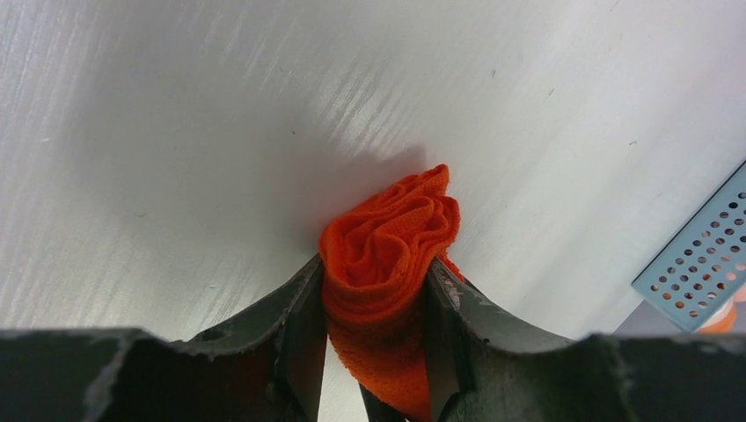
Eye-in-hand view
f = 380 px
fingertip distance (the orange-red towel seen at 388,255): 1.1 in.
